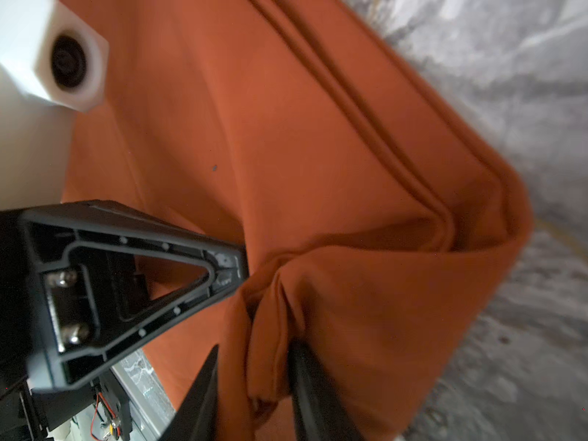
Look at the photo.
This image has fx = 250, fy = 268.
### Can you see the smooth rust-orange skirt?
yes

